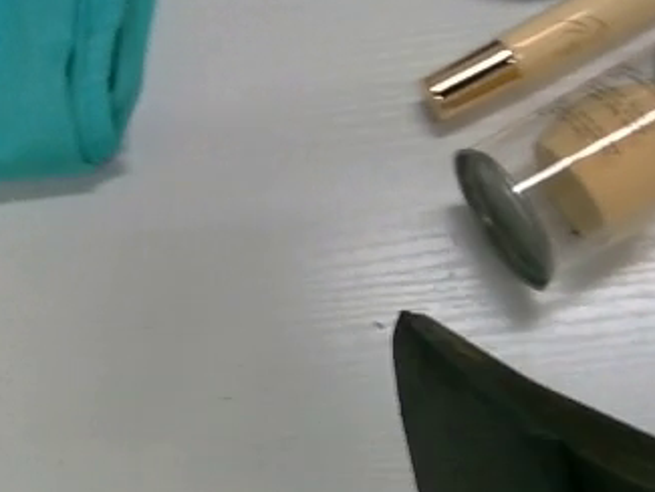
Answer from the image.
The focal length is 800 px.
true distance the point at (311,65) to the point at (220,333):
10.9 cm.
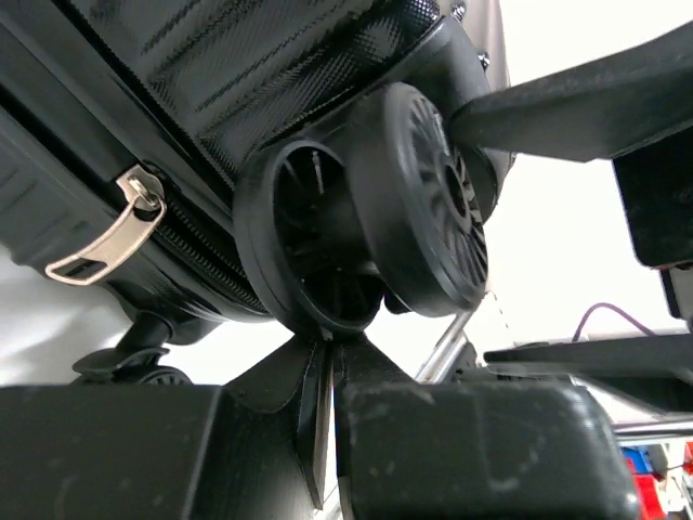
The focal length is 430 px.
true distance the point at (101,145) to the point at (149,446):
14.2 cm.
